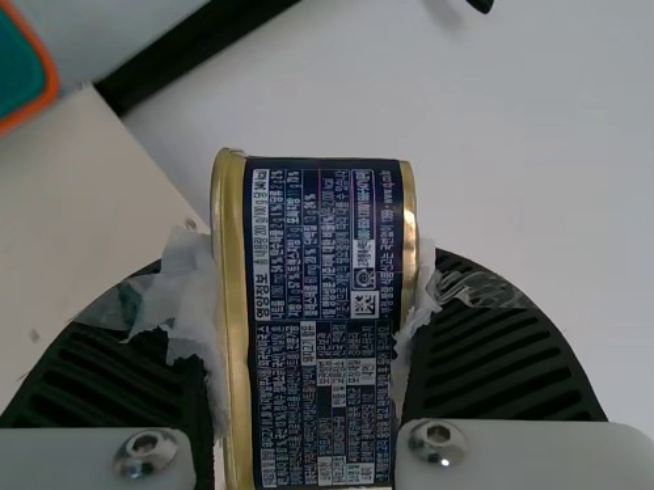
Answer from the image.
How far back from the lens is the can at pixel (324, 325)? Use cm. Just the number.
11.2
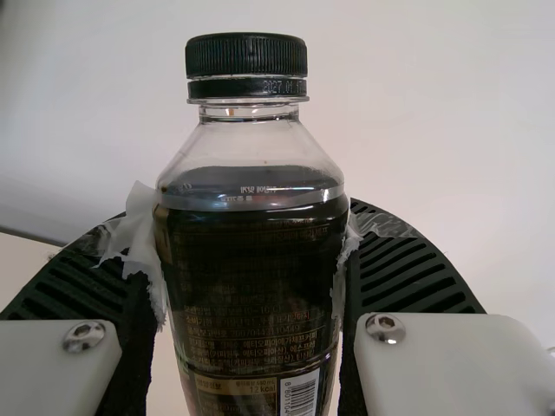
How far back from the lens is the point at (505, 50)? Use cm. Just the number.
40.5
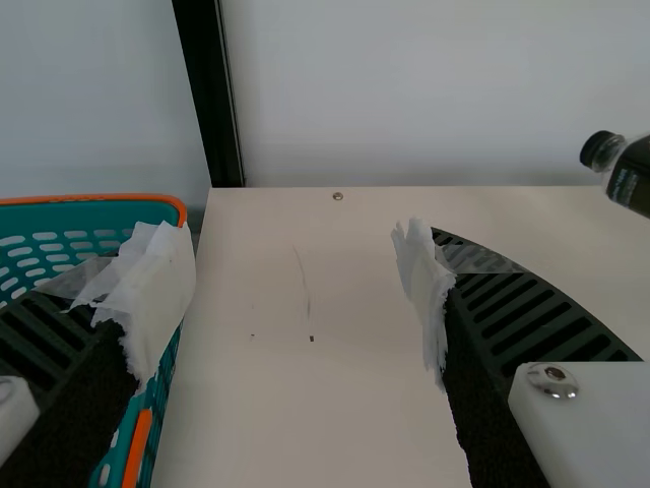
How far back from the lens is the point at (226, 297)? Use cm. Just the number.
42.3
